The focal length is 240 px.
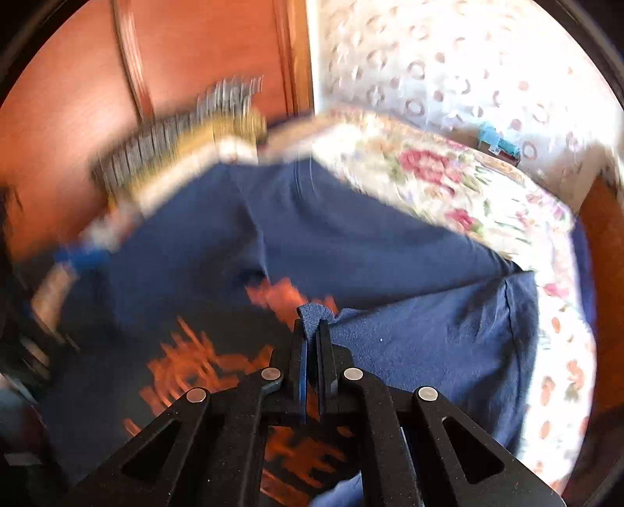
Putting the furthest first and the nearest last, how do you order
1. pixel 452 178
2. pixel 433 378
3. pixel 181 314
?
pixel 452 178, pixel 181 314, pixel 433 378

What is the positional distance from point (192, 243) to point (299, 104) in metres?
1.17

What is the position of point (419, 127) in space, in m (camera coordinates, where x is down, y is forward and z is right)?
(-1.020, 1.442, 0.806)

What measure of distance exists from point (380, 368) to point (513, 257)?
58.7 cm

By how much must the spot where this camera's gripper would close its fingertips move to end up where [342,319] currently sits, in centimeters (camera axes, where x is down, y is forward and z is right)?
(-0.3, 1.9, 1.9)

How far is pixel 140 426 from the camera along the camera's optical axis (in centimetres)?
9.7

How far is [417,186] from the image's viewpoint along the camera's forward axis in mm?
652

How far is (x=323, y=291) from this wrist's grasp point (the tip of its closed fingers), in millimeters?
44

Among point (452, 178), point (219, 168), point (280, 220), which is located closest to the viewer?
point (280, 220)

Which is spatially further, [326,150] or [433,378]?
[326,150]

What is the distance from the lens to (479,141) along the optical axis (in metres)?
1.13

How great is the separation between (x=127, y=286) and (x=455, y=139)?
6.263 ft

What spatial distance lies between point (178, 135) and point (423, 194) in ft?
2.07

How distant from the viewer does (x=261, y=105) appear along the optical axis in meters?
0.86

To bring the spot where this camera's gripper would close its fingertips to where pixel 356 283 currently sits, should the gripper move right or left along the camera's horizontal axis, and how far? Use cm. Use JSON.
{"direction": "right", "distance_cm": 3.2}

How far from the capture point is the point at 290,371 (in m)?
0.08

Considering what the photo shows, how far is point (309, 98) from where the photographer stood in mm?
1782

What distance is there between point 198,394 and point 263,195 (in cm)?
20.2

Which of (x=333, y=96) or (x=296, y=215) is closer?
(x=296, y=215)

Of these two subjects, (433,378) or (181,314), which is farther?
(181,314)

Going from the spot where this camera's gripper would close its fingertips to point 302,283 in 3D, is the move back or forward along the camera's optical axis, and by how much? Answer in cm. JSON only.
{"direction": "forward", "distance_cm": 4.3}

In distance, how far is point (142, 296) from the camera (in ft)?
0.51

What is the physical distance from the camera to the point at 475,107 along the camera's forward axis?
106.7 cm

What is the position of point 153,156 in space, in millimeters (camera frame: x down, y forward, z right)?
(-128, 219, -184)

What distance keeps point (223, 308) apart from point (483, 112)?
72.51 inches

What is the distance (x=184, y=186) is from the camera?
9.06 inches

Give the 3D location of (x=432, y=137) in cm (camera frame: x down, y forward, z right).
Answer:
(-59.2, 89.9, 56.1)
